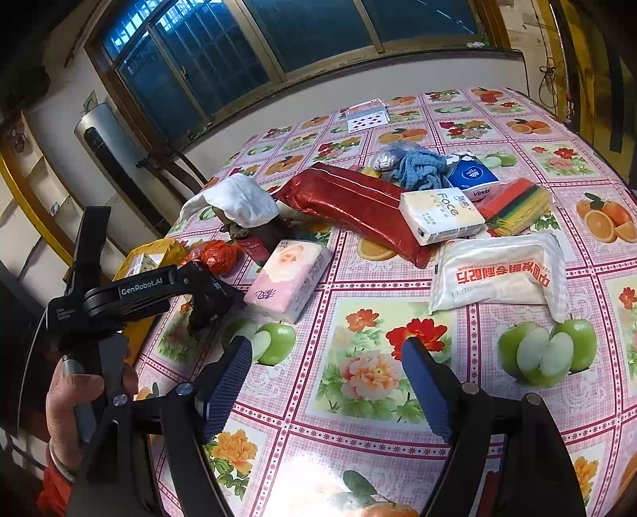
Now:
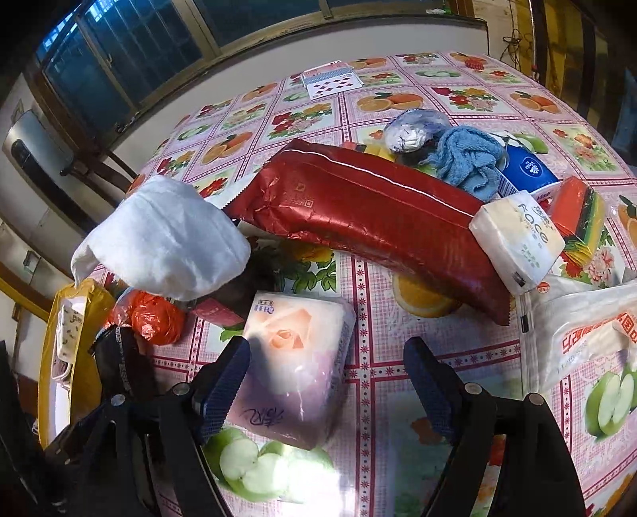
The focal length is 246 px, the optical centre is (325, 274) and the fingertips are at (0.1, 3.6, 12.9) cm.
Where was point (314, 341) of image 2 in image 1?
[302, 258]
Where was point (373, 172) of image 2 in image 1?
[351, 180]
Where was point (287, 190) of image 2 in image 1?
[303, 187]
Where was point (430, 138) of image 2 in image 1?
[397, 160]
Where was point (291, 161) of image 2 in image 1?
[309, 174]
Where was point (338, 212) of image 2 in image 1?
[325, 199]
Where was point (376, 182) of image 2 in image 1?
[352, 185]
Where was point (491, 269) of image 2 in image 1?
[410, 231]
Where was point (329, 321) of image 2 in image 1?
[312, 251]
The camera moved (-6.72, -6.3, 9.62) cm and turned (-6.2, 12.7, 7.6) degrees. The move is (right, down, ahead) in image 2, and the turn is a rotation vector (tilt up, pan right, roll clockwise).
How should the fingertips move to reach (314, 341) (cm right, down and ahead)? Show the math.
In image 1: (302, 258)
Lens distortion: small
Without the rotation = (302, 258) rotated by (6.2, -12.7, -7.6) degrees = (240, 237)
Parallax in y = 237 - 341 = -104 px
Pixels from centre = 237 - 274 = -37 px
Depth = (focal length * move down - pixels from centre * move ahead) / parallax = (246 * (-6.3) - (-37) * 9.62) / (-104) = (-1549.8 - (-355.94)) / (-104) = -1193.86 / (-104) = 11.5 cm
Right of the camera = (x - centre x) * depth / focal length = (314 - 325) * 11.5 / 246 = -0.5 cm
Down from the camera = (y - centre y) * depth / focal length = (341 - 274) * 11.5 / 246 = 3.1 cm
From the fingertips = (right, down, depth) - fingertips = (-0.5, 3.1, 11.5) - (0.1, 3.6, 12.9) = (-0.6, -0.5, -1.4) cm
Would closing now pinch that exact spot? yes
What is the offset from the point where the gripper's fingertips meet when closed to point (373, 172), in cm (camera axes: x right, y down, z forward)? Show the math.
In image 1: (351, 180)
Lens distortion: small
Without the rotation = (351, 180) rotated by (6.2, -12.7, -7.6) degrees = (281, 148)
Parallax in x = 281 - 373 = -92 px
Pixels from centre = 281 - 325 = -44 px
Depth = (focal length * move right - pixels from centre * move ahead) / parallax = (246 * (-6.72) - (-44) * 9.62) / (-92) = (-1653.12 - (-423.28)) / (-92) = -1229.84 / (-92) = 13.4 cm
Right of the camera ~ 2.8 cm
Down from the camera ~ -6.0 cm
From the fingertips = (right, down, depth) - fingertips = (2.8, -6.0, 13.4) - (0.1, 3.6, 12.9) = (2.7, -9.6, 0.5) cm
Would closing now pinch that exact spot? no
